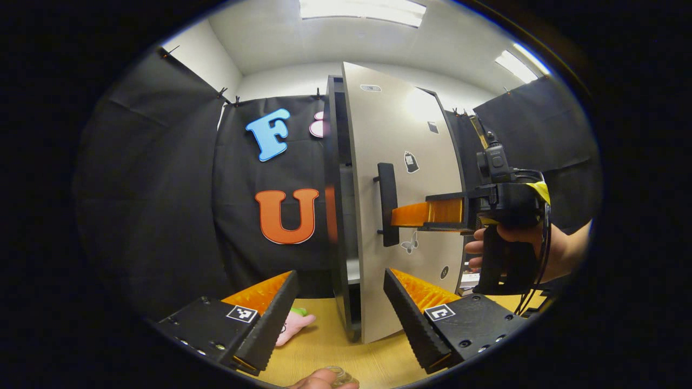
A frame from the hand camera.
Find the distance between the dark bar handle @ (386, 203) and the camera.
Its depth is about 27.1 centimetres.
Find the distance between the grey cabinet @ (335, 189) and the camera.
Its depth is about 33.6 centimetres.
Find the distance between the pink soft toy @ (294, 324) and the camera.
Its depth is about 40.4 centimetres.
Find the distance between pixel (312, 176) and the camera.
Its depth is about 81.3 centimetres.
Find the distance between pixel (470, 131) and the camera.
Its depth is about 111.1 centimetres.
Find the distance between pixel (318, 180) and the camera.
Its depth is about 81.4 centimetres.
